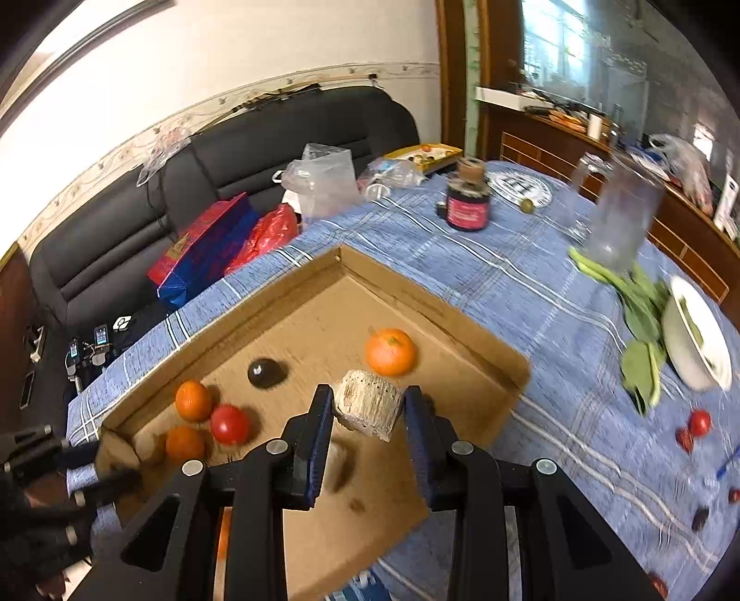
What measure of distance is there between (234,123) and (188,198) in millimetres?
329

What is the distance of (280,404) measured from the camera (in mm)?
203

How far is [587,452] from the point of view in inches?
5.86

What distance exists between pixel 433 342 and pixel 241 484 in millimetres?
193

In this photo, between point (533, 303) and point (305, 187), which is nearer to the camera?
point (533, 303)

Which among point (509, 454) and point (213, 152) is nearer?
point (509, 454)

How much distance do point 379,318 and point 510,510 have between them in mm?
189

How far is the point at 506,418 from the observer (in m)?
0.149

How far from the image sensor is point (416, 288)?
0.219 meters

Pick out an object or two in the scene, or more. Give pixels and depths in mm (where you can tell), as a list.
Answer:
- shallow cardboard tray (295, 287): 258 mm
- similar pale chunk (368, 407): 103 mm
- white bowl (698, 341)
- glass pitcher (619, 222)
- dark jar (467, 206): 302 mm

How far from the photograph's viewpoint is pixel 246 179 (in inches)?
33.72

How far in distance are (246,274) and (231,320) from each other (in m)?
0.095

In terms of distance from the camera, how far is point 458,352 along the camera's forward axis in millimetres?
217

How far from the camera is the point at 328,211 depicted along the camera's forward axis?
0.686 metres

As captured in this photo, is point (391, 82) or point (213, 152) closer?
point (213, 152)

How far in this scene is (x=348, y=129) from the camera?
3.047 feet

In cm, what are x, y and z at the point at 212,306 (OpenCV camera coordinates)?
(-16.2, -1.3, 27.1)

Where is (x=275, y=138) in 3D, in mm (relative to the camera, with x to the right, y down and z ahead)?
(-324, -651, 838)
